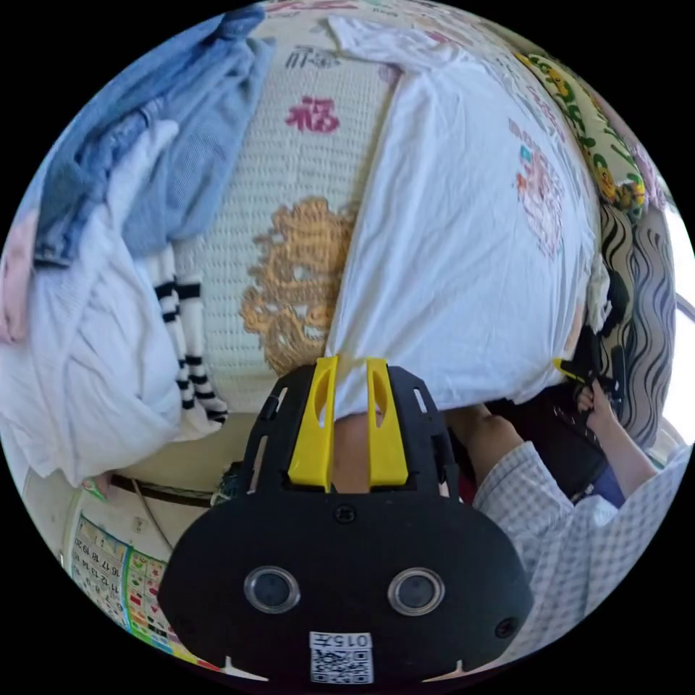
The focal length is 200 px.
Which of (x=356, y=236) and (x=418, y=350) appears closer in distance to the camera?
(x=356, y=236)

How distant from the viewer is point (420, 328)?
0.265 m

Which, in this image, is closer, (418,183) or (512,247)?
(418,183)

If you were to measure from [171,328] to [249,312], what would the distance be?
0.083 m

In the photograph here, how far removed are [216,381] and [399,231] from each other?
10.75 inches

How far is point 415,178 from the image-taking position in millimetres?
185

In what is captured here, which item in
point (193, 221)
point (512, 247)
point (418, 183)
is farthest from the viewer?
point (512, 247)

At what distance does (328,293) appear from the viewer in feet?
0.718

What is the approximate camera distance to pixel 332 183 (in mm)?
174

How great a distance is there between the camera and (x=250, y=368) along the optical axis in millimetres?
212

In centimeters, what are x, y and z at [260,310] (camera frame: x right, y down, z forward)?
(-9.6, -4.9, 20.1)

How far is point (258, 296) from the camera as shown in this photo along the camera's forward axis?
19.5 centimetres

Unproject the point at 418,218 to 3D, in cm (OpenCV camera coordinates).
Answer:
(8.1, -16.8, 20.8)

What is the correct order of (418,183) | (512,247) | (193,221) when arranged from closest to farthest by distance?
(193,221) < (418,183) < (512,247)

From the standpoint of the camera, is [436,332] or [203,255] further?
[436,332]

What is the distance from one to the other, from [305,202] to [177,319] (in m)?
0.177

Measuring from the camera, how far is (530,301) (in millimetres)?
313

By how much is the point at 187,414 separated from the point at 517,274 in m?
0.539

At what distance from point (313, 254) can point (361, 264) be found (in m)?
0.055

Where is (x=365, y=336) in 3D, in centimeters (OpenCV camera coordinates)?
(1.6, -2.4, 23.8)

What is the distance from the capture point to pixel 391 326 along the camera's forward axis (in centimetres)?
25.2

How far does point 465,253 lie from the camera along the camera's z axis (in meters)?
0.241

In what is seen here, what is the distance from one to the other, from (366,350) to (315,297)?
0.289ft
